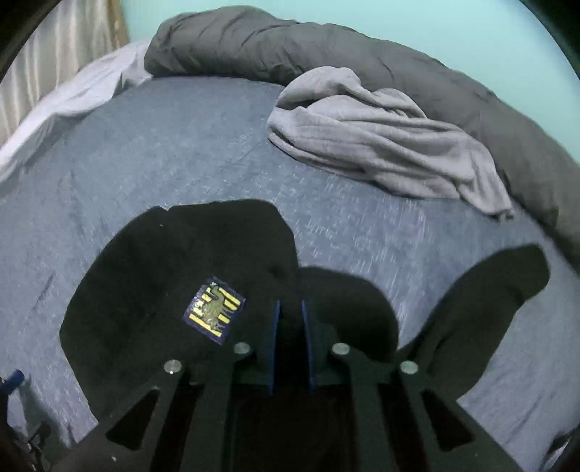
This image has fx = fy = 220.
The camera sees the bed seen at (x=109, y=163) at a depth of 28.7 cm.
The range from the camera to the surface at (x=401, y=183) is 27.9 cm.
The vector from the surface at (x=452, y=199) to the bed seen at (x=109, y=163) has a length of 61.8 cm.
From where the picture was taken, the surface at (x=283, y=126) is about 29.5 cm away.
The camera sees the surface at (x=320, y=169) at a depth of 29.5 cm.
Along the camera's viewing axis, the surface at (x=243, y=232) is 16.9 cm out.
